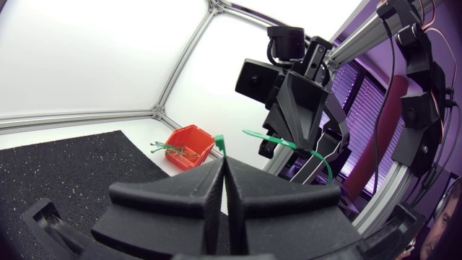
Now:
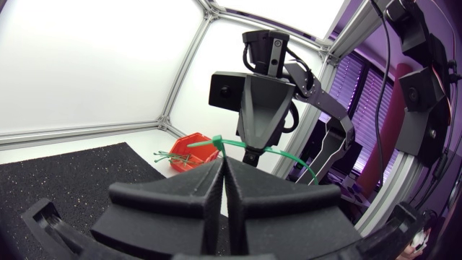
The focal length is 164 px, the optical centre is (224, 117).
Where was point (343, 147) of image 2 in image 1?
[337, 150]
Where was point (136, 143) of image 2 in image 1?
[131, 131]
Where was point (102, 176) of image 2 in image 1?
[97, 165]
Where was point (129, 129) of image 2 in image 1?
[124, 117]
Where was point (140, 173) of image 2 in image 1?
[135, 163]
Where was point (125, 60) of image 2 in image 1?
[126, 46]
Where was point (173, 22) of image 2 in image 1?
[178, 12]
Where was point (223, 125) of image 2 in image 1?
[220, 119]
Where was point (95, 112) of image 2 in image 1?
[91, 97]
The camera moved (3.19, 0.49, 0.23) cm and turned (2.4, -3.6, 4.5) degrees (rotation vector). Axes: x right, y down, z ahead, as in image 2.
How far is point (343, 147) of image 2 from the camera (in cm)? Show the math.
Same point in image 1: (337, 150)
Lens distortion: too large to triangulate
Estimated depth ≈ 34.7 cm
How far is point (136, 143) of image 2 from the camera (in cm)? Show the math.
Same point in image 1: (131, 131)
Lens distortion: too large to triangulate
Estimated depth ≈ 65.4 cm
